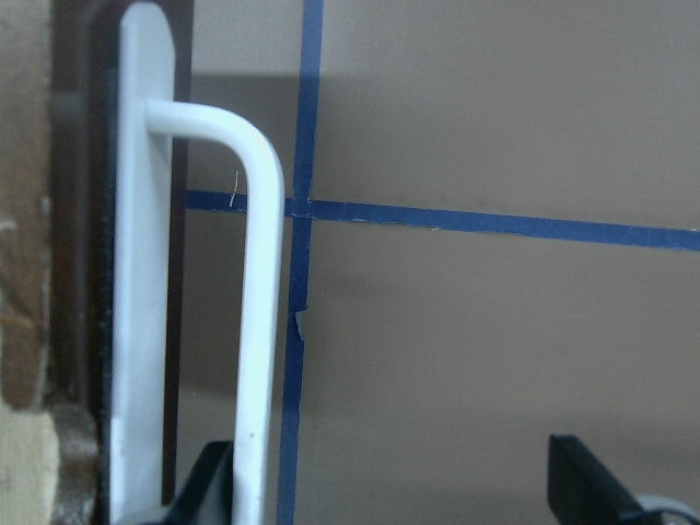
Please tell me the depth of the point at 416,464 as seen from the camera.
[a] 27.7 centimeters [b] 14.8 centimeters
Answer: [a] 27.7 centimeters
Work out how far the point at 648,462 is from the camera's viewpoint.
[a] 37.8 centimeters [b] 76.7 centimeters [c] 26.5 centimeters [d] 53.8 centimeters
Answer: [c] 26.5 centimeters
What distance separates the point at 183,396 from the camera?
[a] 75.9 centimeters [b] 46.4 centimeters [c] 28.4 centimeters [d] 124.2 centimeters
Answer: [c] 28.4 centimeters
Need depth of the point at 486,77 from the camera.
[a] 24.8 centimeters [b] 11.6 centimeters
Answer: [a] 24.8 centimeters
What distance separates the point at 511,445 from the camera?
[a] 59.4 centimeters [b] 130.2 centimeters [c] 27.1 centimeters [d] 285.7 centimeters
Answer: [c] 27.1 centimeters
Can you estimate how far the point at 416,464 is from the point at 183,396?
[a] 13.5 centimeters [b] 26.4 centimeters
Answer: [a] 13.5 centimeters
